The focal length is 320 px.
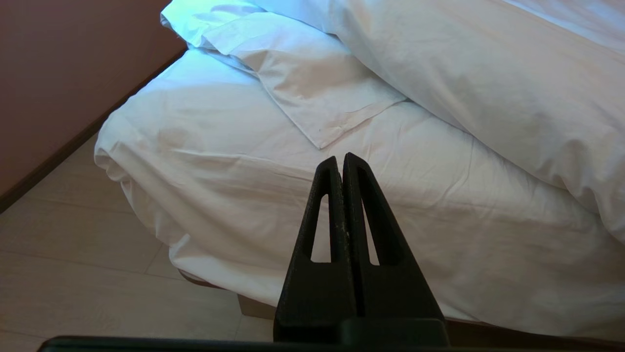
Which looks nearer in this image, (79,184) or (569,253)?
(569,253)

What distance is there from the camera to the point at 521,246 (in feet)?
1.375

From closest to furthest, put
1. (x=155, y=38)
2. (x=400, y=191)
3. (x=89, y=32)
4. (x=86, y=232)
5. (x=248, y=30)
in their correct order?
(x=400, y=191), (x=248, y=30), (x=86, y=232), (x=89, y=32), (x=155, y=38)

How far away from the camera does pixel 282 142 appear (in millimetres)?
441

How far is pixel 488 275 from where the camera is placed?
451mm

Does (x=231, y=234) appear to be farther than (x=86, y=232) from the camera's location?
No

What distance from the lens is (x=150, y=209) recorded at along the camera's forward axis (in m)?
0.540

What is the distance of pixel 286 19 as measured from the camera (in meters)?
0.583

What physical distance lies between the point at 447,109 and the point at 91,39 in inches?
61.62

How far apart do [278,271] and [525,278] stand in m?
0.366

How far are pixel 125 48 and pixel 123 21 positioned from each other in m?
0.122

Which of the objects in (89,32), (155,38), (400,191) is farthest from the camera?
(155,38)

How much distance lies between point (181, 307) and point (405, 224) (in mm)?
679

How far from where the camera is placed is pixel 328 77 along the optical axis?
50.3cm

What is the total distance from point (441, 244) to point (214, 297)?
2.104 ft

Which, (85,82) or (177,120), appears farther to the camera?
(85,82)

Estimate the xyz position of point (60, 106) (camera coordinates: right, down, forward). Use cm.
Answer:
(-102.6, -29.2, 129.4)

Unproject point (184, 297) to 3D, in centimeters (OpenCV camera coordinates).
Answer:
(-34.4, 31.9, 85.6)

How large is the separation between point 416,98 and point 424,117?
30mm

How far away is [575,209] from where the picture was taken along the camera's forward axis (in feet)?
1.275

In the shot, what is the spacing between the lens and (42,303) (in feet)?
2.836

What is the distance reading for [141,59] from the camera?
167.7cm

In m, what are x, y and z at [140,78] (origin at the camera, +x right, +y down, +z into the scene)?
(-0.909, -0.530, 1.691)
